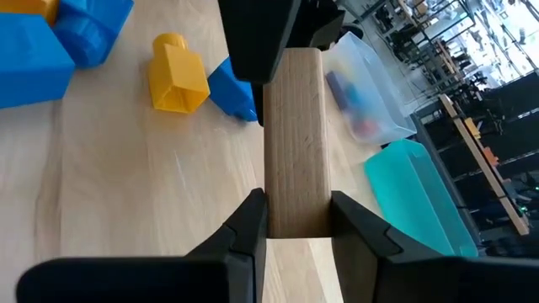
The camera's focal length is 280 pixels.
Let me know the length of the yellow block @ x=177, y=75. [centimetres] close to 5.9 centimetres
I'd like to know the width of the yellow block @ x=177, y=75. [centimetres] Roughly 4.0 centimetres.
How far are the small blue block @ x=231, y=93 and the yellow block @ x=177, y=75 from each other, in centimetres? Approximately 5.8 centimetres.
